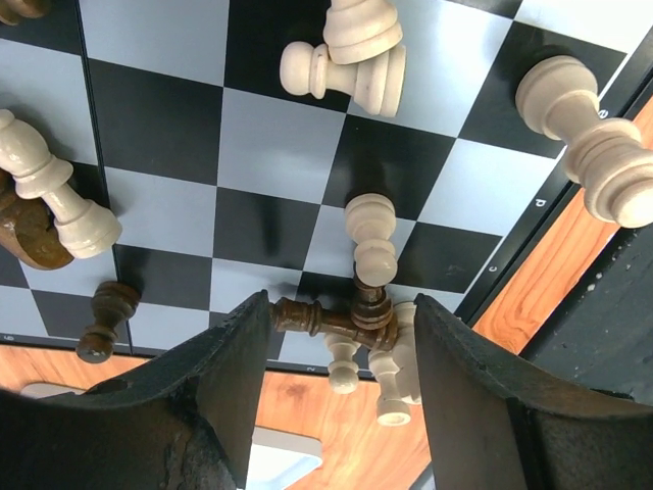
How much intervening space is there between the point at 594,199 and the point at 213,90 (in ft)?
0.295

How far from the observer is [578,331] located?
0.217 metres

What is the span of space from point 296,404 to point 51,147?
0.200m

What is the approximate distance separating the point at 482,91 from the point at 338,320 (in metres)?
0.091

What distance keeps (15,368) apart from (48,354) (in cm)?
2.6

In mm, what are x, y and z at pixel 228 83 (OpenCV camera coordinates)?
(-24, -40, 111)

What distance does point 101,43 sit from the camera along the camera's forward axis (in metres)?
0.104

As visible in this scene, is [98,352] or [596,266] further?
[596,266]

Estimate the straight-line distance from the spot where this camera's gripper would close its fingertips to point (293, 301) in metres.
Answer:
0.020

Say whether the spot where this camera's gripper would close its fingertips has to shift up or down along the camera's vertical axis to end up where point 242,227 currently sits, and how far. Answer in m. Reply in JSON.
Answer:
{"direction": "up", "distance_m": 0.025}

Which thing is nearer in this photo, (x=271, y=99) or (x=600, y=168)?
(x=600, y=168)

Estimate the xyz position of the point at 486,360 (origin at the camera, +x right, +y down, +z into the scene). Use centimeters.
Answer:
(3.3, 2.4, 8.8)

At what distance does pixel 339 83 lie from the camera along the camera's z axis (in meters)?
0.099

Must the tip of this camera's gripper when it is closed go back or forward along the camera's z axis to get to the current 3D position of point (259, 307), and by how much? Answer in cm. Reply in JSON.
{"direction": "back", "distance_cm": 2.3}

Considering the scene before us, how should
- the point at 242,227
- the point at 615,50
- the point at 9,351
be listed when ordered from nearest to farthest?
the point at 615,50
the point at 242,227
the point at 9,351

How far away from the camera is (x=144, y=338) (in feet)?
0.625

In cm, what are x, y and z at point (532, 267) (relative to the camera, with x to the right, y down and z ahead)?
(8.8, 1.0, 18.3)

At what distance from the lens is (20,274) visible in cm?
16.1

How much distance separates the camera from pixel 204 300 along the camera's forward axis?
17.2 cm

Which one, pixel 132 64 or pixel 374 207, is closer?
pixel 132 64

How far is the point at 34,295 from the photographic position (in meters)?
0.170

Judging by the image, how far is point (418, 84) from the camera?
0.110m

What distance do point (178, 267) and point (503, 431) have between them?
0.124 metres

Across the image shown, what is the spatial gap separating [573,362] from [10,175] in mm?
265

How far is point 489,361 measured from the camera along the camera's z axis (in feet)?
0.289

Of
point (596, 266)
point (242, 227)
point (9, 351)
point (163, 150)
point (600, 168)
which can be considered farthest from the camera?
point (9, 351)

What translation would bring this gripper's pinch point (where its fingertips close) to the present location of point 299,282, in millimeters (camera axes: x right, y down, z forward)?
(-15, -5, 15)
